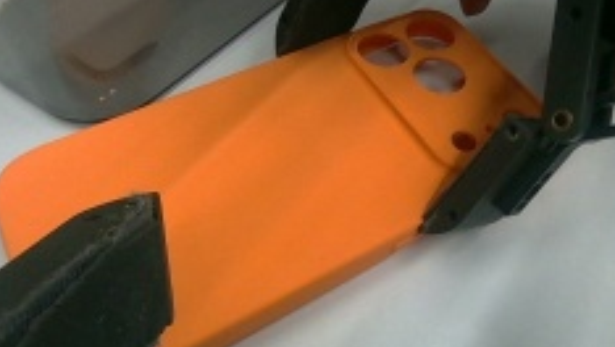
> Which is closer to where the photo was taken from, the spot at (219, 132) or the spot at (266, 303)? Return JSON.
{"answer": "spot at (266, 303)"}
> At what distance from the camera does the case at (274, 177) appear, in m? Return JSON.
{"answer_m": 0.16}
> Range to the spot at (64, 177), in m? Return JSON.
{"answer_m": 0.16}
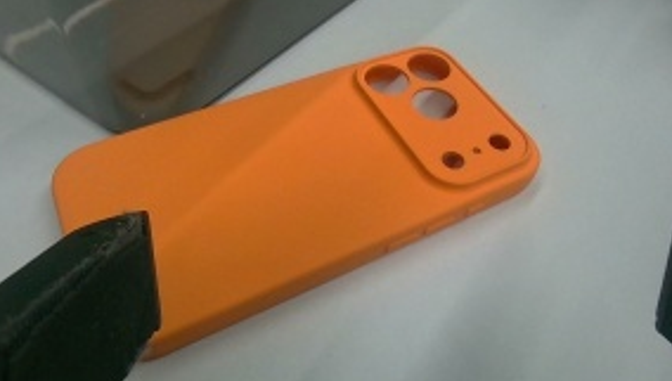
> Which is closer to where the photo was taken from, the spot at (55, 270) or the spot at (550, 178)? Return JSON.
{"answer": "spot at (55, 270)"}
> At what distance from the camera does the case at (287, 185) appear, in m? Return JSON.
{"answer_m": 0.17}
> Range to the spot at (136, 223), in m? Return JSON.
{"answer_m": 0.08}
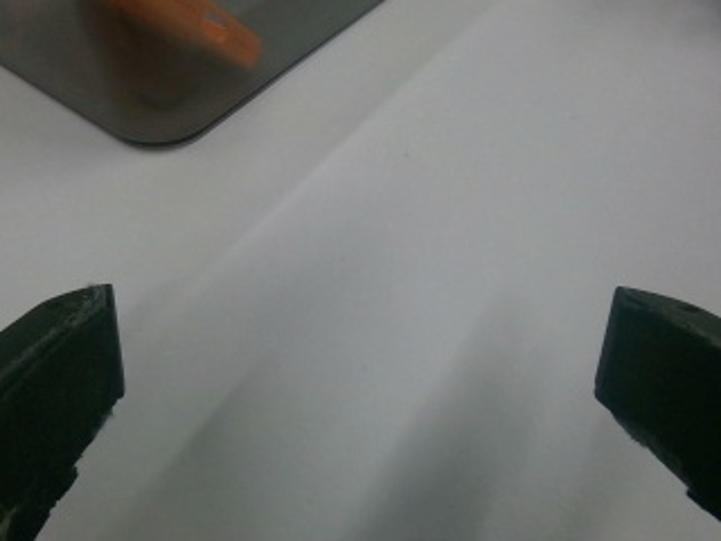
> Which is closer to where the photo was taken from, the spot at (39, 118) or the bin wall at (61, 43)? Return JSON.
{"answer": "bin wall at (61, 43)"}
> At what distance from the camera does the spot at (613, 176) appear, in m? Return JSON.
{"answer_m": 0.19}
> Range to the spot at (607, 86), in m? Return JSON.
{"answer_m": 0.22}
